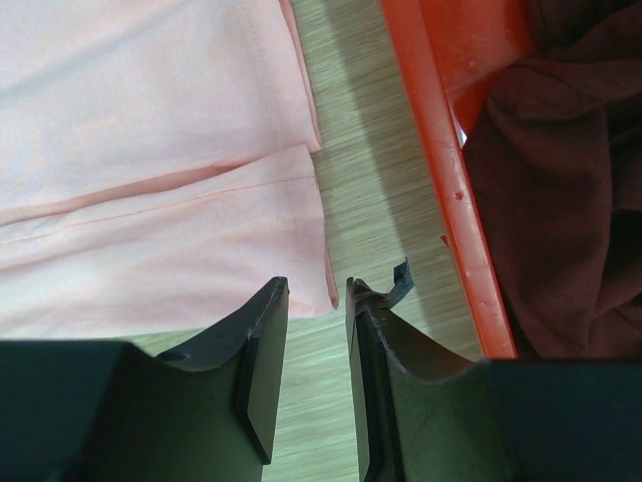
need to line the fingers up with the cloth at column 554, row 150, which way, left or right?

From what I can see, right.

